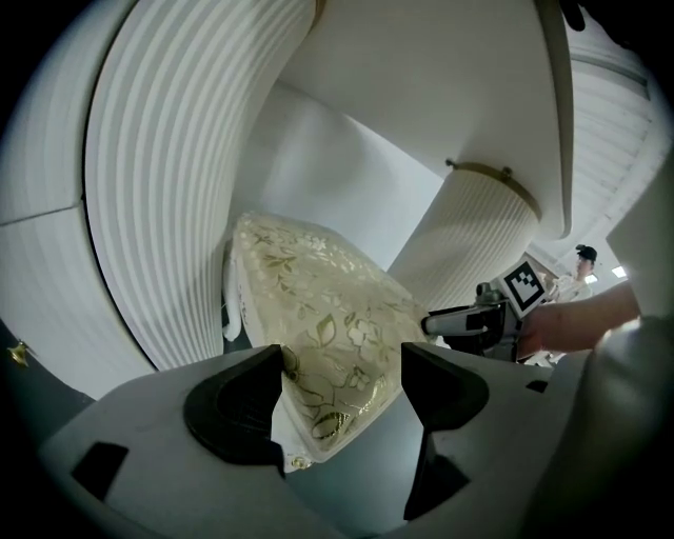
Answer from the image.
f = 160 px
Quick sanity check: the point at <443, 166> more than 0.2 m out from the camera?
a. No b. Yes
b.

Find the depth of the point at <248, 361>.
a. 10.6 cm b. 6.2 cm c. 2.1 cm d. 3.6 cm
b.

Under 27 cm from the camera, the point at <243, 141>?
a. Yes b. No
a.

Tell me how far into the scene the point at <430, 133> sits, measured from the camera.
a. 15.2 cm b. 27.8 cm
b.

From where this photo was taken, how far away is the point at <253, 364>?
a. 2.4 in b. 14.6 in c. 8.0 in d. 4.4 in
a.

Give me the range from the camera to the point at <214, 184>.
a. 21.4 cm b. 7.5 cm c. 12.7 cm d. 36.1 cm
c.

